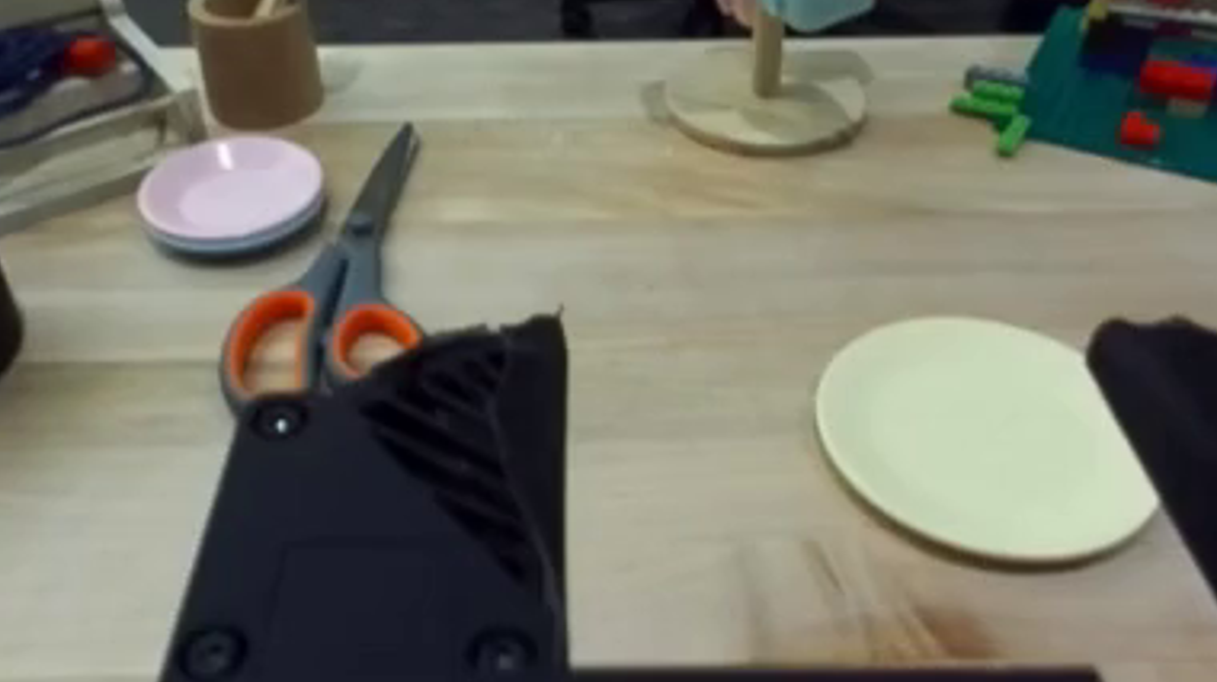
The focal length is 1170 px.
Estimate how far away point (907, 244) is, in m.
0.503
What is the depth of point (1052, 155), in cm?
55.9
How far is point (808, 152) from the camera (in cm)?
56.3
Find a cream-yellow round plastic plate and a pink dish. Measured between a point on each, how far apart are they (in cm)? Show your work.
Cream-yellow round plastic plate: at (971, 437), depth ≈ 40.6 cm
Pink dish: at (232, 187), depth ≈ 53.5 cm
Gap in the image plane ≈ 31.0 cm
Depth gap = 53.5 - 40.6 = 12.9 cm
Total distance = sqrt(gap in the image plane^2 + depth gap^2) = sqrt(31.0^2 + 12.9^2) = 33.6 cm
